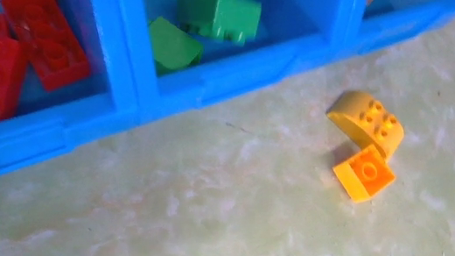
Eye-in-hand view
1. With the photo rotated by one half turn, is the green brick @ x=225, y=16 to the left or right of the orange lego @ x=363, y=174?
Right
2. When swapping the orange lego @ x=363, y=174 and the green brick @ x=225, y=16, which object travels toward the left of the frame: the green brick @ x=225, y=16 or the orange lego @ x=363, y=174?
The orange lego
